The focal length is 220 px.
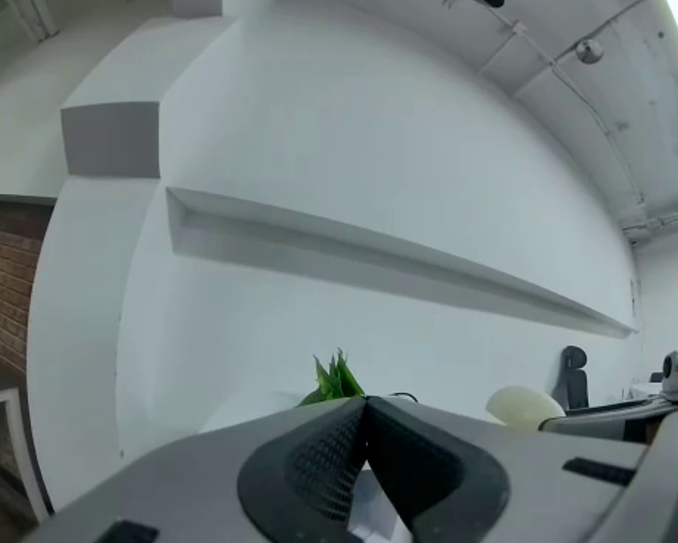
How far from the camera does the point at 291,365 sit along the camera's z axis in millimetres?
675

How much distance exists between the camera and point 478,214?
79.9cm

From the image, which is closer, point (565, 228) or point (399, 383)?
point (399, 383)

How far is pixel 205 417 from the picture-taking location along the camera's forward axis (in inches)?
22.48

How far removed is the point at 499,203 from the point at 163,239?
51.60 inches

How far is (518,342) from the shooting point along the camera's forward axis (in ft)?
2.988

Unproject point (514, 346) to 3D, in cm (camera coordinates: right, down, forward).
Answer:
(90.1, 38.0, 89.8)

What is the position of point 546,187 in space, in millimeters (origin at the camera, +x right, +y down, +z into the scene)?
(1350, -599, 1071)

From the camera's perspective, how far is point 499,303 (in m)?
0.923

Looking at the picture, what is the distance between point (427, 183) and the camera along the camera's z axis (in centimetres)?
75.9

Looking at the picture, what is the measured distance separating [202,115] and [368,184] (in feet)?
1.975

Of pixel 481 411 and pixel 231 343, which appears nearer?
pixel 231 343

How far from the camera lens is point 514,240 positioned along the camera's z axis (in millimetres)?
833

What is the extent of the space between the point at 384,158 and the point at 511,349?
3.557 feet

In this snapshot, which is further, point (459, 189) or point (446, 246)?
point (459, 189)

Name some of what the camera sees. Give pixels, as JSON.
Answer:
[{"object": "bun", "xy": [527, 408]}]

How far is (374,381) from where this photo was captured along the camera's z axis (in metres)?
0.717

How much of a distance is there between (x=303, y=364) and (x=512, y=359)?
1036 millimetres
